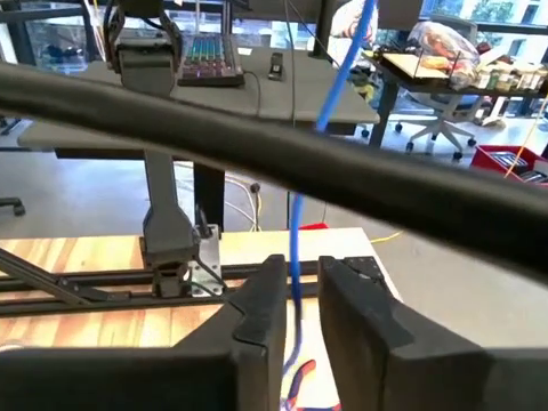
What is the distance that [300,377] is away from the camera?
520mm

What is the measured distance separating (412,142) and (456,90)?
47.02 inches

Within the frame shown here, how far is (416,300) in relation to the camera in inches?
67.52

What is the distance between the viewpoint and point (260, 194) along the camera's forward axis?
90.95 inches

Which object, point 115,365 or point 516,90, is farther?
point 516,90

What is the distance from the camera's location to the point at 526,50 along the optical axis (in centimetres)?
332.6

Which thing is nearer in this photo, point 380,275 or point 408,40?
point 380,275

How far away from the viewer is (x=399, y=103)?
3.255 meters

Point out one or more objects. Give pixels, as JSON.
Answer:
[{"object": "hanging strand", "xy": [295, 247]}]

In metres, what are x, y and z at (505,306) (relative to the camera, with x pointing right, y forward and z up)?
(1.086, 1.734, -0.475)

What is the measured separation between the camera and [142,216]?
2003 millimetres

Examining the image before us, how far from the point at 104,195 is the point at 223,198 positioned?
5.016 ft

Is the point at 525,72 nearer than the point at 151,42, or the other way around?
the point at 151,42

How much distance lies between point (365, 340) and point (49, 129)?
89.1cm

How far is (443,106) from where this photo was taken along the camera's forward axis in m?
2.854

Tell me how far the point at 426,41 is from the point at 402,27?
41.70 inches

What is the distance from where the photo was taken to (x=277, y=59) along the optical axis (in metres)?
1.033

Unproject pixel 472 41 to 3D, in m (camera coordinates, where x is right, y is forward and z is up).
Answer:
(1.197, 2.234, 0.991)
